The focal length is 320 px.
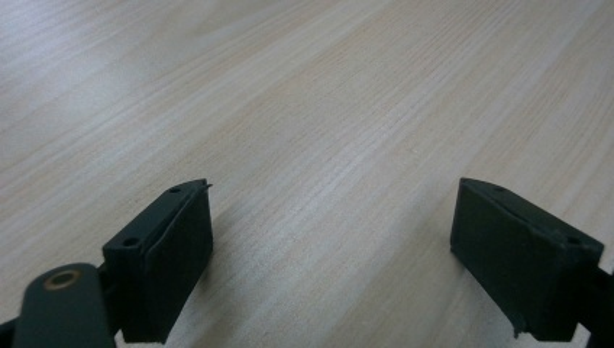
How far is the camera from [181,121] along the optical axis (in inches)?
5.04

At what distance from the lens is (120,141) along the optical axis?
123 millimetres

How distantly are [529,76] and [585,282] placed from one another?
119 millimetres

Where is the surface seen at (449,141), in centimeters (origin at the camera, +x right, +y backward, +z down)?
(5.7, -12.5, -1.3)

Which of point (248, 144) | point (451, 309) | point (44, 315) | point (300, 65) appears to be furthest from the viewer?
point (300, 65)

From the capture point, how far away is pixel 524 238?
0.205ft

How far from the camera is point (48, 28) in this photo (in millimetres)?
155

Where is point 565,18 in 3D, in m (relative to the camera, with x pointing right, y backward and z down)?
(0.135, -0.163, -0.081)

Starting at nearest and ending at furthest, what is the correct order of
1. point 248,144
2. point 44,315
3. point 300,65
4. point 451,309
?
point 44,315 < point 451,309 < point 248,144 < point 300,65

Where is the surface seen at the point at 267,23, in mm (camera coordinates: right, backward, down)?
(-20, -158, -76)

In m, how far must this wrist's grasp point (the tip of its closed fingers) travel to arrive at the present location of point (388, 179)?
0.022

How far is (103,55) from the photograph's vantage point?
0.480 feet

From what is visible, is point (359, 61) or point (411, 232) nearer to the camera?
point (411, 232)

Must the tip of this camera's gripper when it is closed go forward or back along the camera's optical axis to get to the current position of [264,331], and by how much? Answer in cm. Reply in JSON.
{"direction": "back", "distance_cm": 2.2}

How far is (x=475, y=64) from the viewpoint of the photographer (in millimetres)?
146

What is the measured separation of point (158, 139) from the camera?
0.124 m

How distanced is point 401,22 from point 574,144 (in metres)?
0.095

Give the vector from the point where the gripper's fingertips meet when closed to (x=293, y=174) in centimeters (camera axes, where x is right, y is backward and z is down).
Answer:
(-1.5, -0.3, -0.7)

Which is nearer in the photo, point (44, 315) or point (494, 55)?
point (44, 315)

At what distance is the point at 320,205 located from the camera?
11.1 centimetres

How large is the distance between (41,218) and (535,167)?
7.08 inches

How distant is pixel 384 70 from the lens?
0.470 feet

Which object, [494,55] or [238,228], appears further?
[494,55]

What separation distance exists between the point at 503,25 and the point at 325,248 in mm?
149

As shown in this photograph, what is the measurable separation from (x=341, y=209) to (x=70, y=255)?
0.297 ft

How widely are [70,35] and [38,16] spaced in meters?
0.025

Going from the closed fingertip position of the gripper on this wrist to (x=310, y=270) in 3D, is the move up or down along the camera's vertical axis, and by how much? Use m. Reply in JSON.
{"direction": "down", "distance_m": 0.023}
